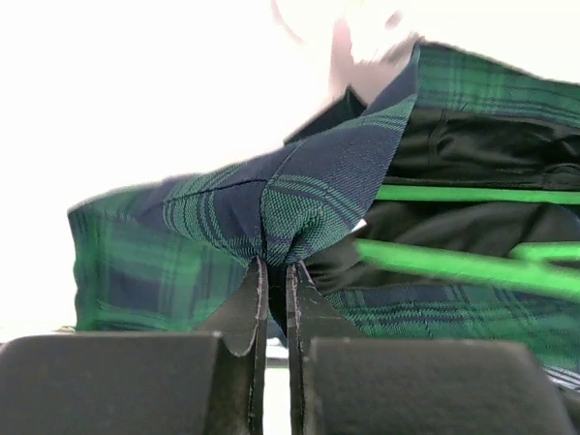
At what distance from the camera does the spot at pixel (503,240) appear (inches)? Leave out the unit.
12.4
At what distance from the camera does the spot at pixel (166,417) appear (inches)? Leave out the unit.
1.5
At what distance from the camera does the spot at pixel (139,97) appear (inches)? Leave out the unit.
13.6
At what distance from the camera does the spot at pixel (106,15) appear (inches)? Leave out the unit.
13.1
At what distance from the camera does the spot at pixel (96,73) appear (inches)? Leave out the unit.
13.0
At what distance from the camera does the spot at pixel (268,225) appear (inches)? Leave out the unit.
5.3
